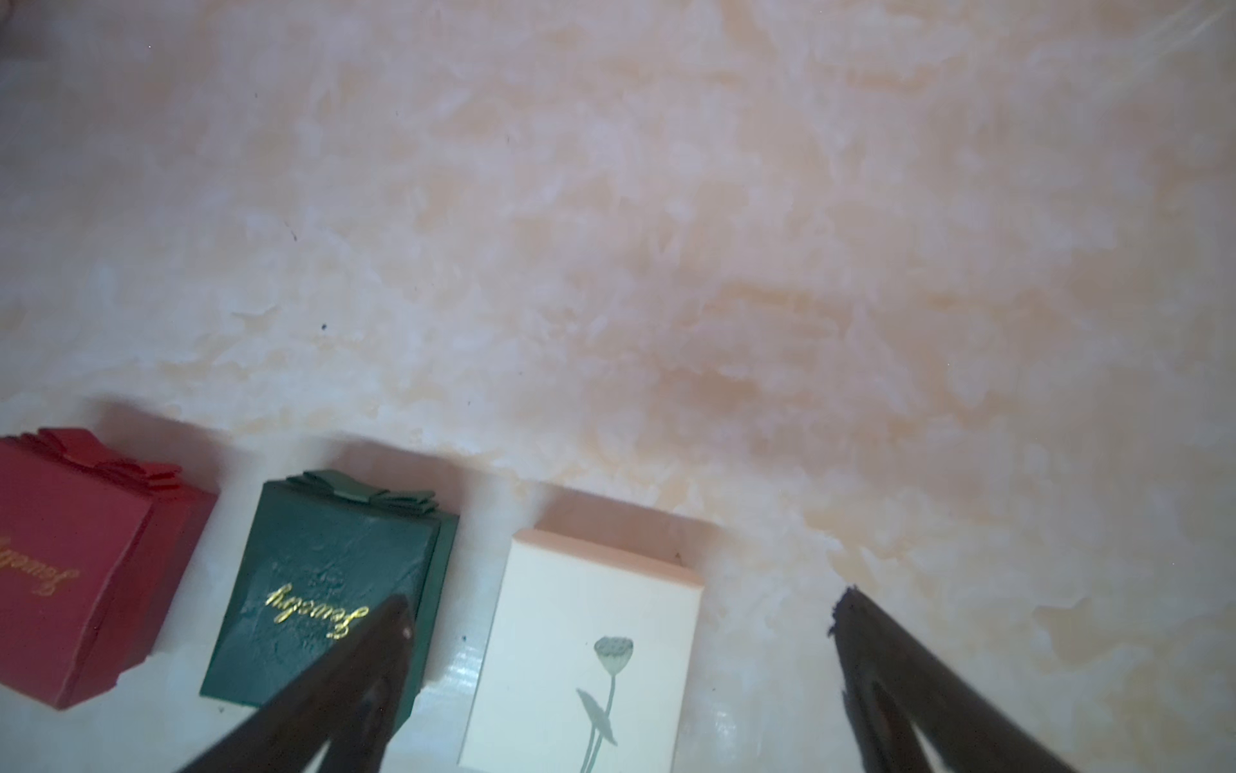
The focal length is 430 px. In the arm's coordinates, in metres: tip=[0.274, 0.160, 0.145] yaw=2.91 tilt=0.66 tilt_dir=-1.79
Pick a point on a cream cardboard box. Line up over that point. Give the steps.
Cream cardboard box: pixel (577, 704)
Going straight down, the gripper lands at: (624, 533)
Gap right in the picture ~ -0.018 m
Gap up in the picture ~ -0.057 m
Picture right, in the arm's axes = (cos(yaw), sin(yaw)) = (cos(2.91), sin(2.91)) = (-0.973, 0.230)
Picture up, in the arm's axes = (-sin(yaw), cos(yaw)) = (-0.230, -0.973)
Move = gap right * picture right + gap up * picture up = -0.018 * (-0.973, 0.230) + (-0.057) * (-0.230, -0.973) = (0.031, 0.051) m
Goal = tip + move = (0.274, 0.160) + (0.031, 0.051) = (0.305, 0.211) m
Length of the move = sqrt(0.031**2 + 0.051**2) = 0.060 m
Lined up before moving (within 0.02 m)? 0.060 >= 0.02, so no
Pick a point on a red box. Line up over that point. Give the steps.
Red box: pixel (105, 516)
Going straight down, the gripper lands at: (624, 533)
Gap right in the picture ~ -0.231 m
Gap up in the picture ~ 0.009 m
Picture right, in the arm's axes = (cos(yaw), sin(yaw)) = (cos(2.91), sin(2.91)) = (-0.973, 0.230)
Picture up, in the arm's axes = (-sin(yaw), cos(yaw)) = (-0.230, -0.973)
Move = gap right * picture right + gap up * picture up = -0.231 * (-0.973, 0.230) + 0.009 * (-0.230, -0.973) = (0.223, -0.062) m
Goal = tip + move = (0.274, 0.160) + (0.223, -0.062) = (0.497, 0.098) m
Length of the move = sqrt(0.223**2 + (-0.062)**2) = 0.231 m
Lined up before moving (within 0.02 m)? 0.231 >= 0.02, so no
